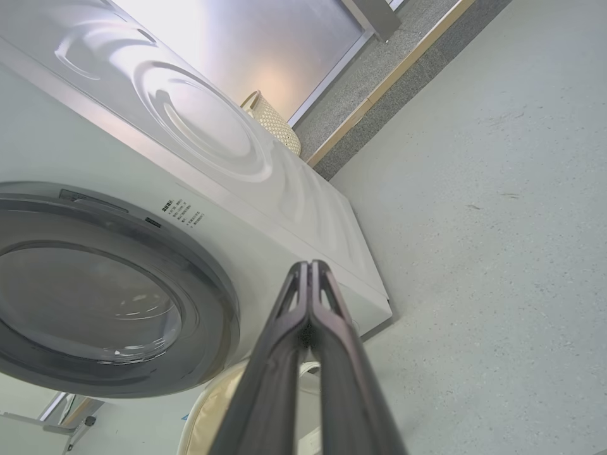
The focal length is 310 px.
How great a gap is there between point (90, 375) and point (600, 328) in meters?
0.855

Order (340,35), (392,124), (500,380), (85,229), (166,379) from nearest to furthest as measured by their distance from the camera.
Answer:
(85,229) < (500,380) < (166,379) < (392,124) < (340,35)

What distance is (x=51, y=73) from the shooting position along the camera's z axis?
0.341 m

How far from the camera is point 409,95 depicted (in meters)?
1.056

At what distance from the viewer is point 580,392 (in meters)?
0.380

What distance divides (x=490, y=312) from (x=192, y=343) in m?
0.517

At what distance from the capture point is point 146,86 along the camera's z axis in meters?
0.475

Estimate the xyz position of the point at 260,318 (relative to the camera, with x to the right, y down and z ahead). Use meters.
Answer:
(-0.081, 0.168, 0.575)

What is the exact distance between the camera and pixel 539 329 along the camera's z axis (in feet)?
1.484

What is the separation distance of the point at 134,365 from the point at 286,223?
1.361 feet

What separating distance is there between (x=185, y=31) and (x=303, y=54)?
17.79 inches

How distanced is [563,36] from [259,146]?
2.561 ft

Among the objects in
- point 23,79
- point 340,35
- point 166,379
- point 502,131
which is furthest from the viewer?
point 340,35

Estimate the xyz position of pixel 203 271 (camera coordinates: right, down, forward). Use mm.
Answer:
(-141, 62, 438)

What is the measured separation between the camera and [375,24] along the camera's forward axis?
1.126m

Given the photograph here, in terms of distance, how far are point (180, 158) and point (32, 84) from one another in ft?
0.550

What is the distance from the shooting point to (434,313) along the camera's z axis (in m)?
0.598

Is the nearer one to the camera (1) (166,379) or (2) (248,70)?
(1) (166,379)

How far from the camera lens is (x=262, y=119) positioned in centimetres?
106.2

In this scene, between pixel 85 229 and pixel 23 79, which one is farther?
pixel 85 229

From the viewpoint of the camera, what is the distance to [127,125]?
0.387 m

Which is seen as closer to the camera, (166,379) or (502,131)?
(166,379)

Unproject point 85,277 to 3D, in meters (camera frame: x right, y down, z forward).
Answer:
(-0.355, 0.081, 0.507)
